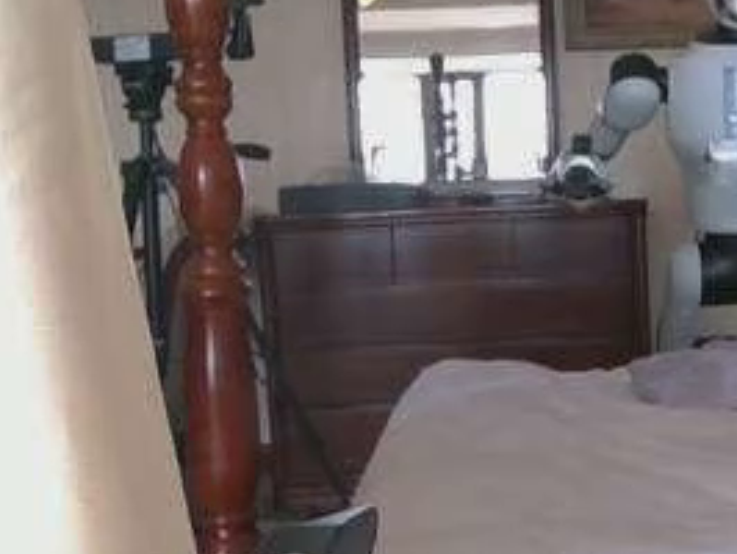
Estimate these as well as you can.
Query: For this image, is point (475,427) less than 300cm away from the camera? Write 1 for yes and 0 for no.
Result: 1
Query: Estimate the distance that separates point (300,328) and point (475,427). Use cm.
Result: ~198.2cm
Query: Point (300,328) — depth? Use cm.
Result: ~332.5cm
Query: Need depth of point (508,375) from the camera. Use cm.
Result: ~172.4cm
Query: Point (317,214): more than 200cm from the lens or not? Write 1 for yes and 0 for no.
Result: 1
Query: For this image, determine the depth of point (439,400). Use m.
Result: ~1.548m
